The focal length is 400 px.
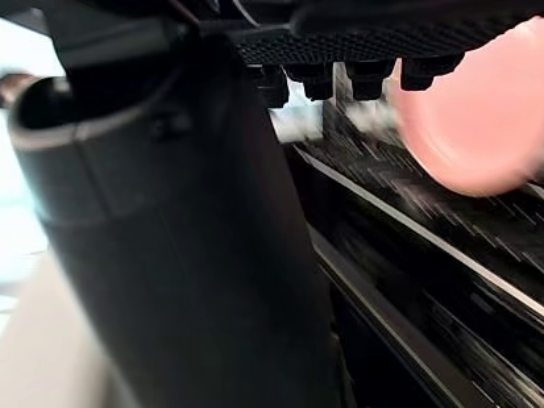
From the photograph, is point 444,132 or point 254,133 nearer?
point 254,133

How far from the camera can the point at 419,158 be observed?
1.375ft

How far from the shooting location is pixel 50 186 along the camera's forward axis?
0.175 ft

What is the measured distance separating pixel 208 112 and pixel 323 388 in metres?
0.055

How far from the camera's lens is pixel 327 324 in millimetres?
77

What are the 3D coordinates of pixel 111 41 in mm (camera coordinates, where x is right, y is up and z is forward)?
(-20, 20, 53)

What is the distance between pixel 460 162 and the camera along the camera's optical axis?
0.377 meters

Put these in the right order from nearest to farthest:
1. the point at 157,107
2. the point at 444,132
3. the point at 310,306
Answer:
the point at 157,107 < the point at 310,306 < the point at 444,132

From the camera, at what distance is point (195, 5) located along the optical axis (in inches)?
2.12

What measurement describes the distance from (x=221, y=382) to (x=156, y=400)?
11mm

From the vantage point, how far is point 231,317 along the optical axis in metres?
0.062

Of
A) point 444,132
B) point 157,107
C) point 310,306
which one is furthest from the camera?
point 444,132

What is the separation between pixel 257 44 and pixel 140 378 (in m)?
0.056

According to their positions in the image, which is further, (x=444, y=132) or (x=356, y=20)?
(x=444, y=132)

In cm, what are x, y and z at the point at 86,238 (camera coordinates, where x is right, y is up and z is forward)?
(-2.3, -0.4, 5.6)

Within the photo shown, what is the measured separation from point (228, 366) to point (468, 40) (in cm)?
6.6

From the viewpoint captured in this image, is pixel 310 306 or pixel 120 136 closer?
pixel 120 136

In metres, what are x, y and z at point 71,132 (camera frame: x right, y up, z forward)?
(-0.023, 0.009, 0.051)

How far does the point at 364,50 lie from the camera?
0.241 feet

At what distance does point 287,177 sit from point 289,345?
1.09 inches

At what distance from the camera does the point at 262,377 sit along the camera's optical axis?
0.067 meters

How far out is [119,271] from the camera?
0.057 m

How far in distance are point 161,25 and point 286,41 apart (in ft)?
0.079
